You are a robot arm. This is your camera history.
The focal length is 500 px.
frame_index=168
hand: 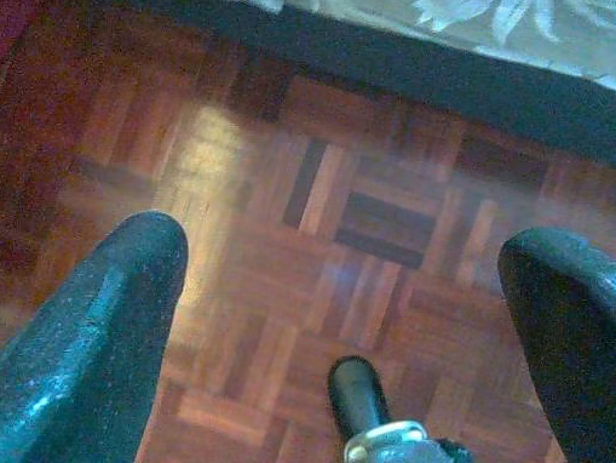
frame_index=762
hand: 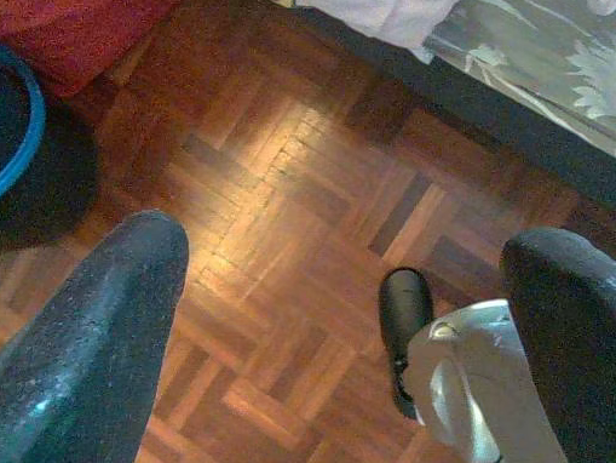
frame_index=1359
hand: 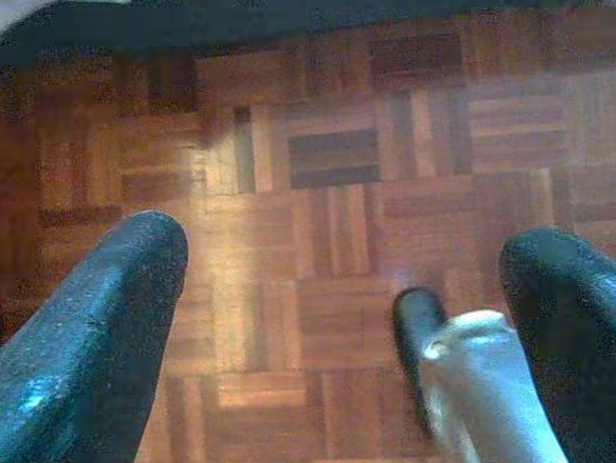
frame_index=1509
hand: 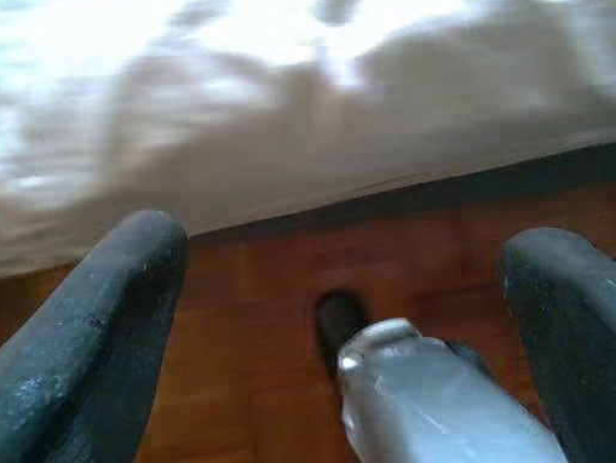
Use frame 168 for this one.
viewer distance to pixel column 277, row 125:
26.4 inches
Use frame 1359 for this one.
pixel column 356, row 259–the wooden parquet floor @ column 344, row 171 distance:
4.7 inches
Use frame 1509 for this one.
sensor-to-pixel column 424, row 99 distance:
9.2 inches
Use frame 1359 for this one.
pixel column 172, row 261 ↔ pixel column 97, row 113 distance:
27.2 inches
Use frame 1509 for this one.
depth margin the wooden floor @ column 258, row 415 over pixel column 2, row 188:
19.1 inches
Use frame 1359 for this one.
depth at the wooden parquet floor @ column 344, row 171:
26.3 inches
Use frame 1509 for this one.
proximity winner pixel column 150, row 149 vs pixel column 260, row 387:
pixel column 150, row 149
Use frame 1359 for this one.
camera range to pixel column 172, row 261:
3.7 inches
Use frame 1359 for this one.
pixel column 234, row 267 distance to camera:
26.9 inches
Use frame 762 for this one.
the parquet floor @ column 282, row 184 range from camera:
26.7 inches
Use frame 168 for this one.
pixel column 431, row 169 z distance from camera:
26.4 inches
